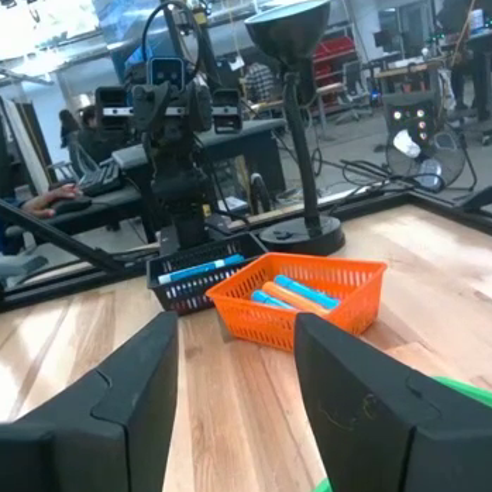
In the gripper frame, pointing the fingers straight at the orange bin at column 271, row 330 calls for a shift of 0.063m right and 0.172m down.
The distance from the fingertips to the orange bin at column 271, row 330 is 0.342m.
